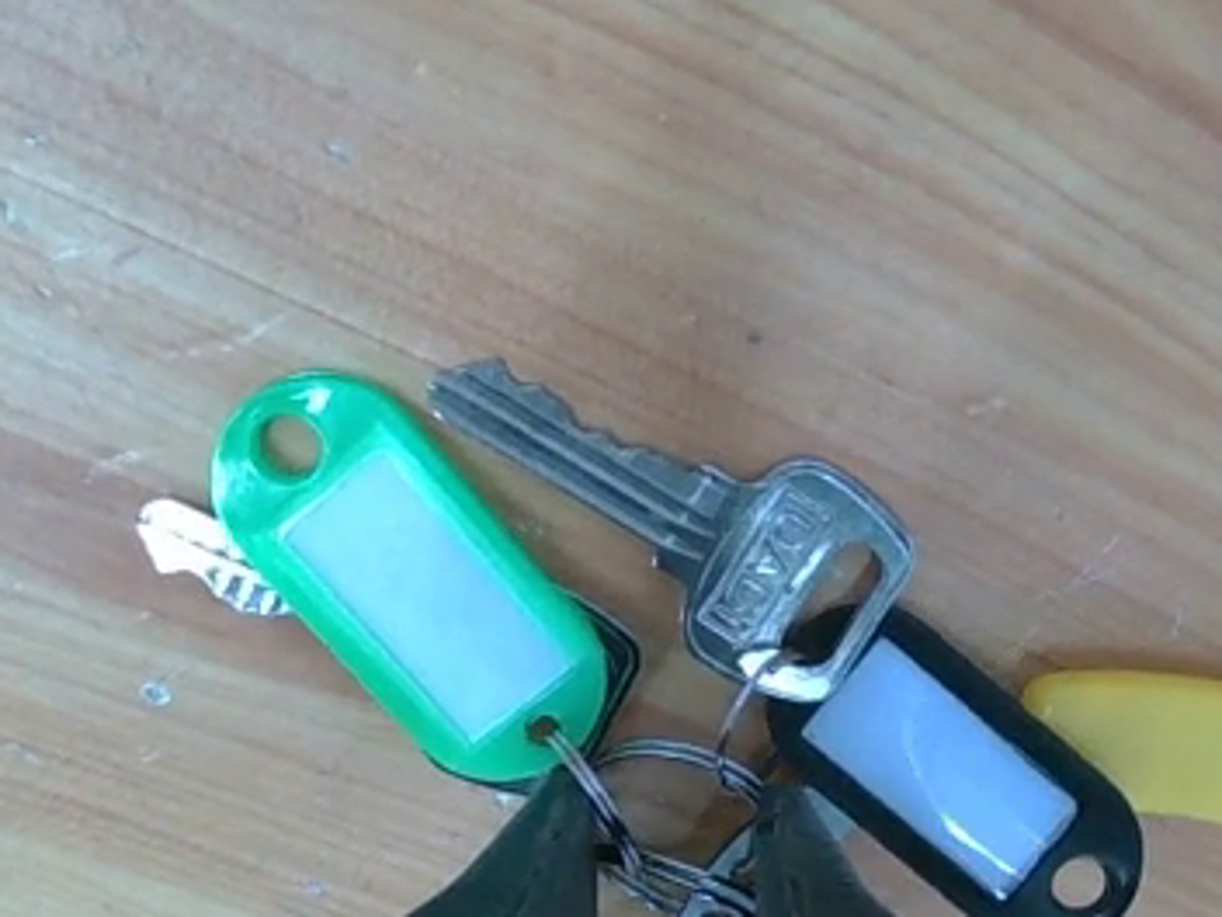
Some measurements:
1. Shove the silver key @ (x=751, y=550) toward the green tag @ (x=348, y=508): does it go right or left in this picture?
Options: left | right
left
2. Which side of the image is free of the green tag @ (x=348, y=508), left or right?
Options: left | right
right
